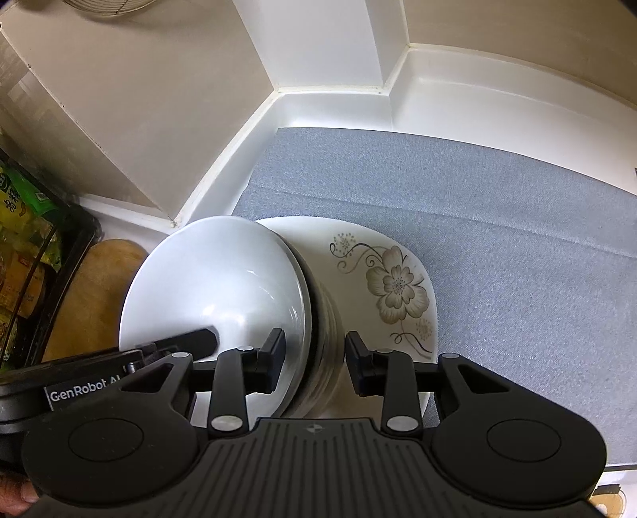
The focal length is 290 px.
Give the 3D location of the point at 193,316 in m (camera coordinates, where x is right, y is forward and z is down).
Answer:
(-0.070, 0.164, 0.030)

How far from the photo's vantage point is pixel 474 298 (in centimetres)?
21.5

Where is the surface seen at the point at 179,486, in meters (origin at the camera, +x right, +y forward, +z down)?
(-0.023, 0.036, 0.038)

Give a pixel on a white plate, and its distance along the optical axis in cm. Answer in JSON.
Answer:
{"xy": [402, 287], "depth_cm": 19.9}

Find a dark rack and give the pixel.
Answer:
[43, 255]

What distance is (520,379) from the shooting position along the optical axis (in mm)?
176

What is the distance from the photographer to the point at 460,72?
327mm

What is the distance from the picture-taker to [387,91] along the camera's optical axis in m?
0.295

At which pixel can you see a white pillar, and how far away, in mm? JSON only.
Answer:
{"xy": [314, 40], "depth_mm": 262}

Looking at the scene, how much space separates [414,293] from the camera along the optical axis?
19.3 cm

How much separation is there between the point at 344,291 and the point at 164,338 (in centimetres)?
13.2

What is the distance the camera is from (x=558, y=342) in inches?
6.86

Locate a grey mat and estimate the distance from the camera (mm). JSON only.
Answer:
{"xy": [497, 222], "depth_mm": 235}

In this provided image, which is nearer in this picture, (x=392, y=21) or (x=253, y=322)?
(x=253, y=322)

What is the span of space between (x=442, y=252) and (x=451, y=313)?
0.055 meters

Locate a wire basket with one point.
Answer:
[107,4]

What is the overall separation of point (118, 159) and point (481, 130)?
15.31 inches

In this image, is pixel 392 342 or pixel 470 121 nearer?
pixel 392 342

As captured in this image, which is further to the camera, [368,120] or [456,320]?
[368,120]

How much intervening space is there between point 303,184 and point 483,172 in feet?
0.626

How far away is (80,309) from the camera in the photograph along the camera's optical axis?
1.106 ft

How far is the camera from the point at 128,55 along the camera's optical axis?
17.5 cm

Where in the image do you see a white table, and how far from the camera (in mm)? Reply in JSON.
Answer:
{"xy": [287, 111], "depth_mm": 361}
